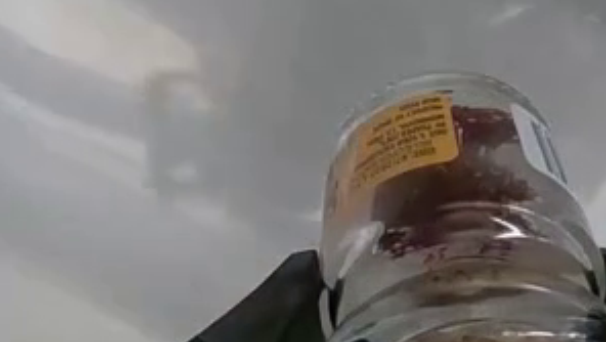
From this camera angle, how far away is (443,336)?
0.08 meters

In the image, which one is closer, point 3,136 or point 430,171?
point 430,171

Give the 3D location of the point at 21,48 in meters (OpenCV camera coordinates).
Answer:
(-0.060, -0.027, 0.153)

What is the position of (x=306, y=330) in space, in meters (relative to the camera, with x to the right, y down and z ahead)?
(0.001, 0.020, 0.082)

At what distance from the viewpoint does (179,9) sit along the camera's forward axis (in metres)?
0.15

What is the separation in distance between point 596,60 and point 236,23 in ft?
0.27

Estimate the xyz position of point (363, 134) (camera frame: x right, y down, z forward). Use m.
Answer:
(0.010, -0.006, 0.104)

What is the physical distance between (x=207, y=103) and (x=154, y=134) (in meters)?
0.01

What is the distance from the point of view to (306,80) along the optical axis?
15.0 centimetres

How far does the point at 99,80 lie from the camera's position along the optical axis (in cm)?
15.4

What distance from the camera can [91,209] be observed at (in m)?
0.16

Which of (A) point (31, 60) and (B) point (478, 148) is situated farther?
(A) point (31, 60)

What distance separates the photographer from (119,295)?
0.17 meters

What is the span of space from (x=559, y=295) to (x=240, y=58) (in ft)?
0.31

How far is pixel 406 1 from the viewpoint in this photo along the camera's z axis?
144 mm

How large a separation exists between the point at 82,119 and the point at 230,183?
35mm

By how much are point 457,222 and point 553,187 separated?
19mm

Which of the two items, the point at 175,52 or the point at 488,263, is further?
the point at 175,52

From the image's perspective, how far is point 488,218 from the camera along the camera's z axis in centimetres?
8.5

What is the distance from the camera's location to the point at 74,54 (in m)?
0.15
